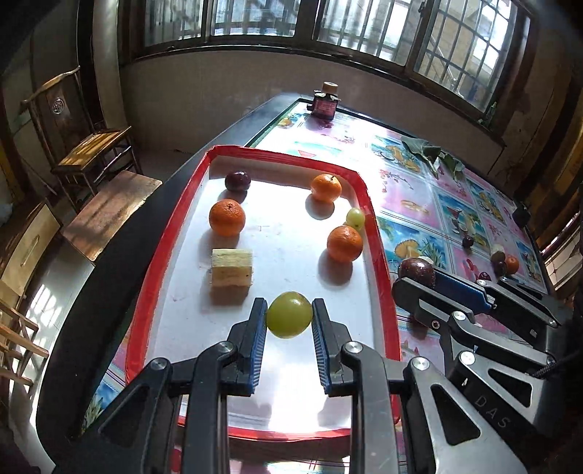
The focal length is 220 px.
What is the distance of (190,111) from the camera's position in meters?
1.220

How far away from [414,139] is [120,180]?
3.270 feet

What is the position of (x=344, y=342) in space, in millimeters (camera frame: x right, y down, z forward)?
(23, 40, 86)

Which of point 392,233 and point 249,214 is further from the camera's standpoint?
point 392,233

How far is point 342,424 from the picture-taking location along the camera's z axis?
13.6 cm

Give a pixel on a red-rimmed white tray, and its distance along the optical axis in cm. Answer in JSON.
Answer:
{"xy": [182, 291], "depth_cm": 18.0}

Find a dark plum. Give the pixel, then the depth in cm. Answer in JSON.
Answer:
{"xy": [237, 181], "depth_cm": 24.3}

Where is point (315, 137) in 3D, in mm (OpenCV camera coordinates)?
(50, -210, 396)

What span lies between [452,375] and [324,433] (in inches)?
4.16

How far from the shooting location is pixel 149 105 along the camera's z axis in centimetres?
117.2

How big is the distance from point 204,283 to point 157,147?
6.054 feet

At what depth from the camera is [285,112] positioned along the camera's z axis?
460mm

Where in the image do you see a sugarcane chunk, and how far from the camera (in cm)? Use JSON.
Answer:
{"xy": [232, 272], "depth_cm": 17.4}

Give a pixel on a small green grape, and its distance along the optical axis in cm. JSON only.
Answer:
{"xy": [355, 216], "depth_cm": 24.8}

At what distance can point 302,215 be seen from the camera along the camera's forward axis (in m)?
0.256

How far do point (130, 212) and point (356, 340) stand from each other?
2.315 ft

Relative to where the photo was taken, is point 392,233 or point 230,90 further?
point 230,90

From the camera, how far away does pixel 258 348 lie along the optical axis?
3.53 inches

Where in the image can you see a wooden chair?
(87,142)

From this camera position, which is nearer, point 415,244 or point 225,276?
point 225,276

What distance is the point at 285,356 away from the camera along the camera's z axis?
166 mm

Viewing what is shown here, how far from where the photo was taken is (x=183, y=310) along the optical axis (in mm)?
172
